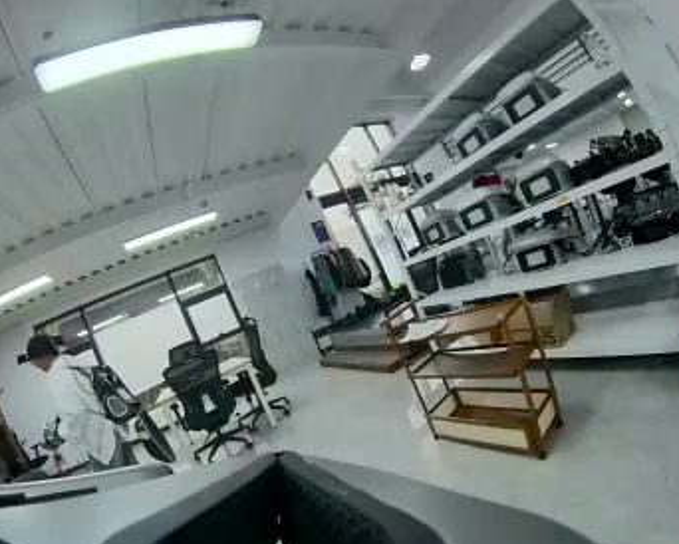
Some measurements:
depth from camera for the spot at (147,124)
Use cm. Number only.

200.5

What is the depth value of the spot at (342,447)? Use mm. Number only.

1944

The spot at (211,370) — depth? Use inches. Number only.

95.8

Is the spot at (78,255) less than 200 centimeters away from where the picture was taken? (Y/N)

N

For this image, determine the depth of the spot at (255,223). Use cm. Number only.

544.4

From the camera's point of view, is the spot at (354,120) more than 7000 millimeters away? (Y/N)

N

